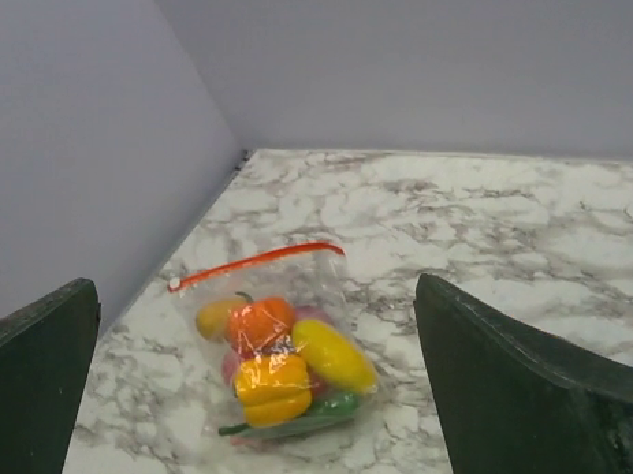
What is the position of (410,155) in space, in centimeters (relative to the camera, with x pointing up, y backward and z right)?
(14.3, -94.4, 16.3)

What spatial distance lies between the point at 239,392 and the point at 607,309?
1.382ft

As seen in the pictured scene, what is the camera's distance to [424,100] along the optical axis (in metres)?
0.859

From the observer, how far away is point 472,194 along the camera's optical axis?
826 millimetres

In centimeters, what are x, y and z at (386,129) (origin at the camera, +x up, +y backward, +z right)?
(19.0, -94.6, 12.1)

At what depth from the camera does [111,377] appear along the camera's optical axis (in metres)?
0.834

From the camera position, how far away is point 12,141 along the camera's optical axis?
79.0 cm

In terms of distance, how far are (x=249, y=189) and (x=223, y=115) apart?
0.644 ft

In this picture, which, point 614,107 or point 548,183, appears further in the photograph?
point 548,183

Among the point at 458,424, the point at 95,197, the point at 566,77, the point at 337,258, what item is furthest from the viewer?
the point at 95,197

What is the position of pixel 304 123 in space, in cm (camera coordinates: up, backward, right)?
(22.1, -104.0, -2.5)

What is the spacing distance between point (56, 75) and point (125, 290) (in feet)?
1.308

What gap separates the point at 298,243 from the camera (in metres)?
0.892

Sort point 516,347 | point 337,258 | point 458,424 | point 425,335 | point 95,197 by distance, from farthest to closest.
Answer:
point 95,197
point 337,258
point 425,335
point 458,424
point 516,347

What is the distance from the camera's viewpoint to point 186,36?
1.001 meters

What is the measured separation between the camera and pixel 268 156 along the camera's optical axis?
44.03 inches

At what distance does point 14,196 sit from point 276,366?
0.515 meters

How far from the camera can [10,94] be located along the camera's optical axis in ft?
2.551

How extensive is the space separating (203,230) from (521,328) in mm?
949

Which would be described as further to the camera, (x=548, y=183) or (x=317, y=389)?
(x=548, y=183)

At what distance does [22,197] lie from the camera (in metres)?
0.813

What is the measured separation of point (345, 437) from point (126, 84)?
27.68 inches

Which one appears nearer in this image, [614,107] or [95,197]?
[614,107]
